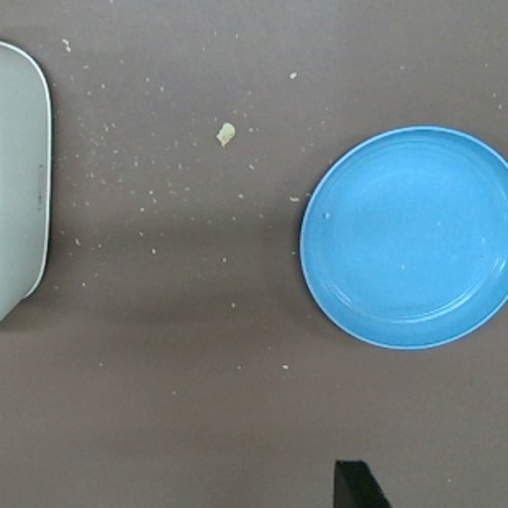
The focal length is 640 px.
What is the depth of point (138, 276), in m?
0.587
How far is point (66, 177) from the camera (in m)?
0.569
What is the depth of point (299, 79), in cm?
54.2
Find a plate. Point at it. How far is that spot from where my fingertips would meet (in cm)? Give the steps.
Where the fingertips would meet: pixel (149, 474), depth: about 16.4 cm
Plate: pixel (418, 223), depth: about 56.3 cm
Forward = object depth - fingertip depth = 56.3 - 16.4 = 39.9 cm
Right of the fingertips: about 21.4 cm
Down from the fingertips: about -7.2 cm
Straight-line distance = sqrt(forward^2 + right^2 + down^2) = sqrt(39.9^2 + 21.4^2 + (-7.2)^2) = 45.8 cm
